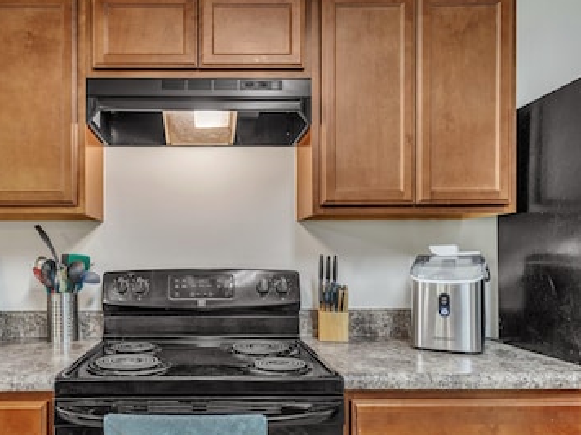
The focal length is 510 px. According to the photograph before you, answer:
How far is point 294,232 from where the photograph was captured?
222 cm

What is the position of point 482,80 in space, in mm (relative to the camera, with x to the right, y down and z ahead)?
(655, -475, 1990)

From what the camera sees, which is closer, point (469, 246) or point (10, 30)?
point (10, 30)

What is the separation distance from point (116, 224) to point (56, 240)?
27 cm

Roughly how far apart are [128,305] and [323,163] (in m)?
0.95

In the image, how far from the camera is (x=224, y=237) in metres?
2.18

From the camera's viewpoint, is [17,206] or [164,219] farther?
[164,219]

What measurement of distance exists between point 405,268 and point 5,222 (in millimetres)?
1723

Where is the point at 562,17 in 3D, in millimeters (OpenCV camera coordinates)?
(1115, -835, 2461)

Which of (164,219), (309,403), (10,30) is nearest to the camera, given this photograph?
(309,403)

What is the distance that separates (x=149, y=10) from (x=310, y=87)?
0.64m

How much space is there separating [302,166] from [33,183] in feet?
3.43

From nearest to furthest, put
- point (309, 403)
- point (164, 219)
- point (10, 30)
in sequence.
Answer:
point (309, 403), point (10, 30), point (164, 219)

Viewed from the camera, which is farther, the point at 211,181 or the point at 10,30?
the point at 211,181

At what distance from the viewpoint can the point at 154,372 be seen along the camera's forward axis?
4.85 ft

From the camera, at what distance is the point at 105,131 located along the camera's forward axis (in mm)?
1969

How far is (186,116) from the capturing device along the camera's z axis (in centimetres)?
193

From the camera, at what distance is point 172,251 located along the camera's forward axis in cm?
213

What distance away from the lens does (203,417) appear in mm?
1373

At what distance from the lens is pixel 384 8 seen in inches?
76.9

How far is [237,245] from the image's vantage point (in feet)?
7.15

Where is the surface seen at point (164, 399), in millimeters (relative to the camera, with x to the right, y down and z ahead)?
(-365, 528, 1394)

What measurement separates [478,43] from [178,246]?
1.35 meters
